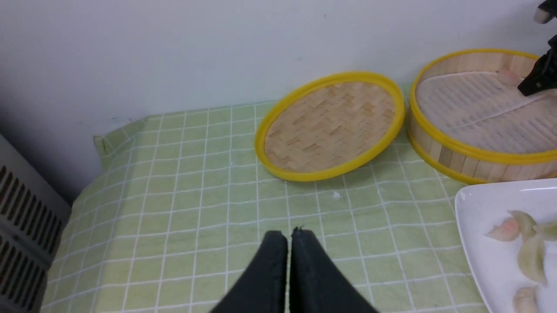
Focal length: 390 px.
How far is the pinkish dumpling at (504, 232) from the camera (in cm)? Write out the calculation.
Physical span ≈ 3.7 cm
Edge pixels: (495, 239), (518, 223)
Span in pixels = √((518 − 495)² + (239 − 223)²) = 28 px
Distance from the camera = focal length × physical span / span in pixels = 390 × 3.7 / 28 = 51.5 cm
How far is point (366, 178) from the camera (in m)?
0.628
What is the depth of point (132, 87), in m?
0.763
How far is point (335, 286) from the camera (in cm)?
8.3
